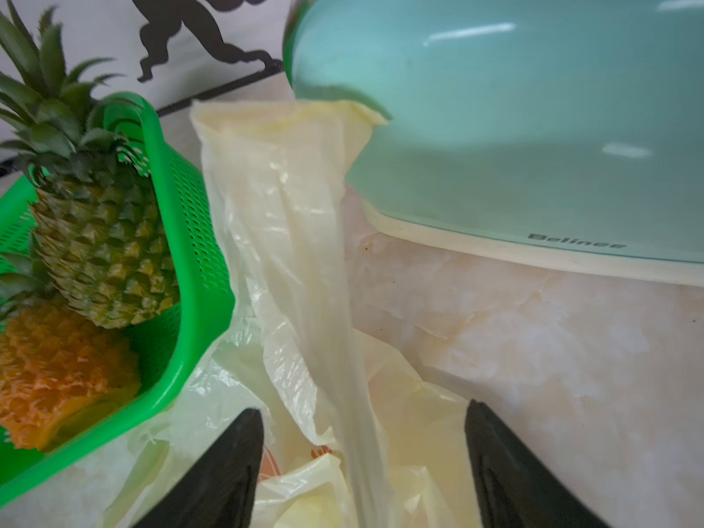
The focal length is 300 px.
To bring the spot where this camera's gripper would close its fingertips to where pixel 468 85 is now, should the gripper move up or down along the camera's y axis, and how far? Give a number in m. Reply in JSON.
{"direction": "up", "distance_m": 0.093}

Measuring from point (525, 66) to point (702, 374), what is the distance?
0.217 metres

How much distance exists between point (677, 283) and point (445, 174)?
17.3 cm

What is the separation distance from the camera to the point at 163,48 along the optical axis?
0.351 m

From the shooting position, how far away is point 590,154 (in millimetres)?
89

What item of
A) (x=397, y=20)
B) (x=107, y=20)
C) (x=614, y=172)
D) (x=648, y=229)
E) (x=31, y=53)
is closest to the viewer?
(x=397, y=20)

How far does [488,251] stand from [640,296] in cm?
9.5

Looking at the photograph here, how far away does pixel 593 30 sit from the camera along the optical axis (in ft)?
0.186

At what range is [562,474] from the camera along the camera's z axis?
188 mm

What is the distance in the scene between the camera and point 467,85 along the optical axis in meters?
0.078

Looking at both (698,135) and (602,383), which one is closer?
(698,135)

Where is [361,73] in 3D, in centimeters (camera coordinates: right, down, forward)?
(0.3, -5.4, 8.7)

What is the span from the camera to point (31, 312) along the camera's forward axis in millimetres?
290

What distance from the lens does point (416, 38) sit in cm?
7.1

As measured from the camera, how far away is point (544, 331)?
199mm

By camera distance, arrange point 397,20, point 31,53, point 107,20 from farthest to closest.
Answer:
1. point 107,20
2. point 31,53
3. point 397,20

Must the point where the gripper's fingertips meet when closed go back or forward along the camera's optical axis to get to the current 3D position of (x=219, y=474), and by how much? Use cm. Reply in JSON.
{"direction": "back", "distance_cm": 2.5}

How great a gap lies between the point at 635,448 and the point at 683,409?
0.113ft

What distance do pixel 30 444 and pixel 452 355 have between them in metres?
0.348

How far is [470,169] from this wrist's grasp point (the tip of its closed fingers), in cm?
9.6

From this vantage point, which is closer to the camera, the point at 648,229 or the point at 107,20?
the point at 648,229

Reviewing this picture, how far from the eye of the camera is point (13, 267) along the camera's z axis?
33.9cm

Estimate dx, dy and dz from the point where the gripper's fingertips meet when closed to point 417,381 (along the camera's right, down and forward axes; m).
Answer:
(0.046, 0.035, 0.128)

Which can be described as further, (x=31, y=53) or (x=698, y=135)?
(x=31, y=53)

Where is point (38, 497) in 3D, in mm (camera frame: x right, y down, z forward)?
(-385, 268, 387)

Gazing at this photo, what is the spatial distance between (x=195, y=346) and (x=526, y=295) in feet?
0.751

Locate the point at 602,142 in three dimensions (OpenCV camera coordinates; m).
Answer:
(0.074, -0.034, 0.083)
